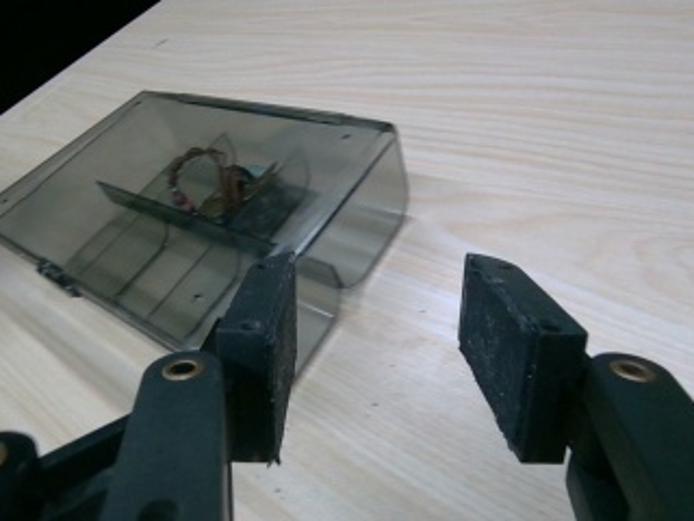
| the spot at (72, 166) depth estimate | 26.6cm |
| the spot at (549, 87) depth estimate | 26.3cm |
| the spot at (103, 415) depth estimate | 20.5cm |
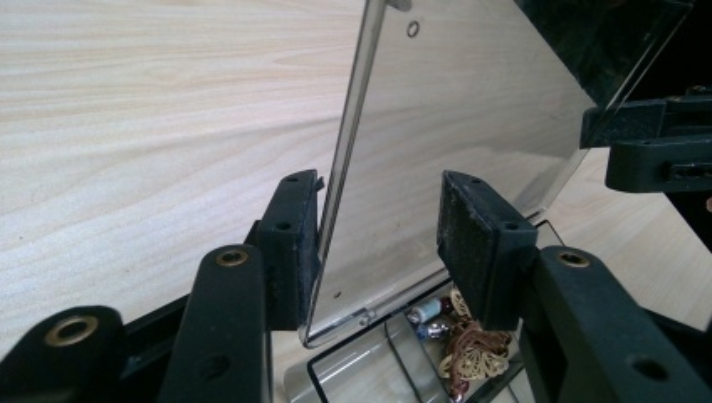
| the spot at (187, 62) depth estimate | 22.4cm |
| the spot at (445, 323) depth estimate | 20.2cm |
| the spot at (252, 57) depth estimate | 25.0cm |
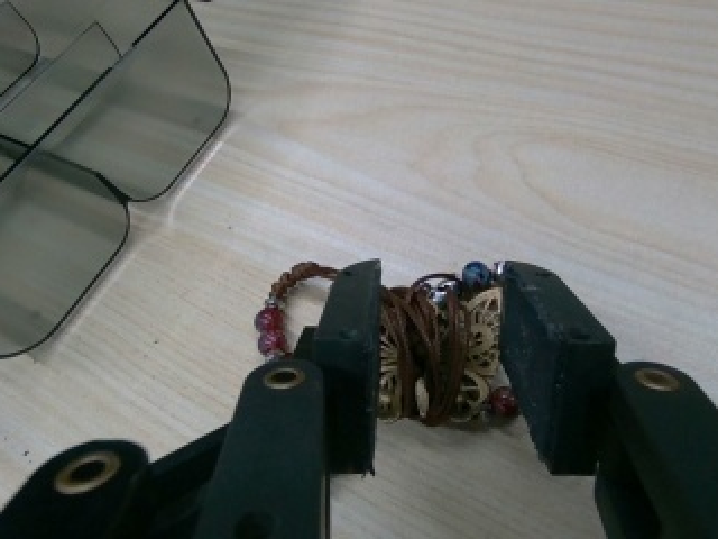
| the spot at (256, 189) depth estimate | 17.4cm |
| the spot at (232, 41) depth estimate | 22.0cm |
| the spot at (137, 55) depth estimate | 15.2cm |
